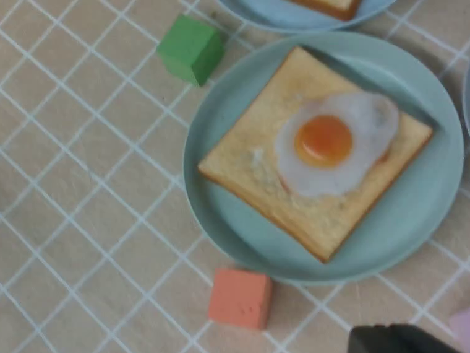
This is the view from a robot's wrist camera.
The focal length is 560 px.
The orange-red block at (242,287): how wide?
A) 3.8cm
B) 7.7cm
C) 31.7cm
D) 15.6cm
A) 3.8cm
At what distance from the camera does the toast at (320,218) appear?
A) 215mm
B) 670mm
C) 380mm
C) 380mm
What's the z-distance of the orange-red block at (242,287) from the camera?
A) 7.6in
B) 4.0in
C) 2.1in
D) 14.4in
D) 14.4in
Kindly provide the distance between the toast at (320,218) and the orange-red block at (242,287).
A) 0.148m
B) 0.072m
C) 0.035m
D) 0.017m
B) 0.072m
